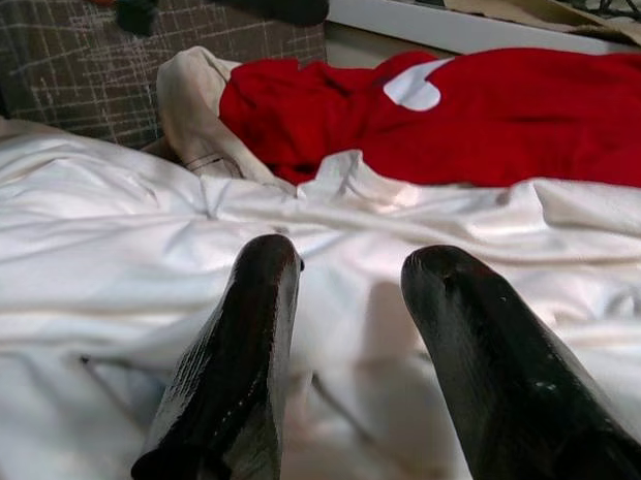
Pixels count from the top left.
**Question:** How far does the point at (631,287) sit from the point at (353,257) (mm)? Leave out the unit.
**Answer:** 109

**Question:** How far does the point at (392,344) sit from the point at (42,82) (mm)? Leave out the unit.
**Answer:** 387

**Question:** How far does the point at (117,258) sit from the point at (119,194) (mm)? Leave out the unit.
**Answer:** 82

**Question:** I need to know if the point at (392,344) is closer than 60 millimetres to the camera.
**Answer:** no

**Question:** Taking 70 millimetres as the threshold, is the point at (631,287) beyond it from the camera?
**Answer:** yes

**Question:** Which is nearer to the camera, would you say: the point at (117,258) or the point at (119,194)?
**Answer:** point at (117,258)

